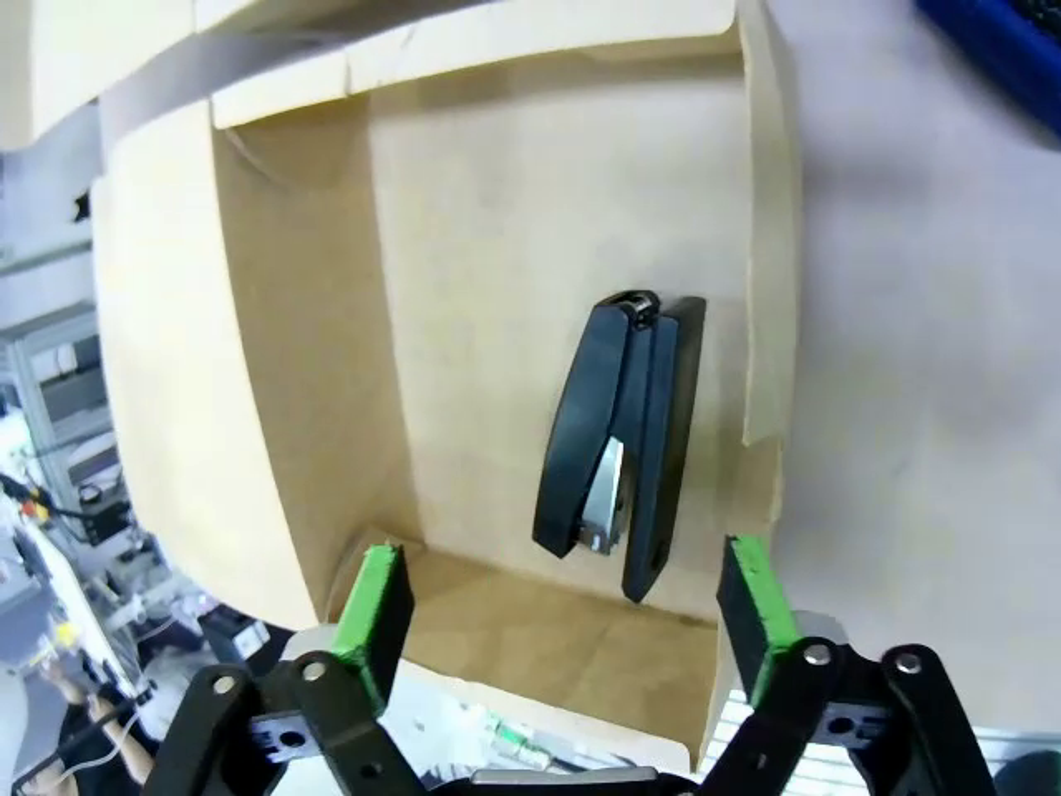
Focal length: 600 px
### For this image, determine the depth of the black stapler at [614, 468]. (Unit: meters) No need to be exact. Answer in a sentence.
The distance between the lens and the black stapler at [614, 468] is 0.23 m.

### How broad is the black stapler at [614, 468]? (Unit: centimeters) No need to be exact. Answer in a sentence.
The width of the black stapler at [614, 468] is 5 cm.

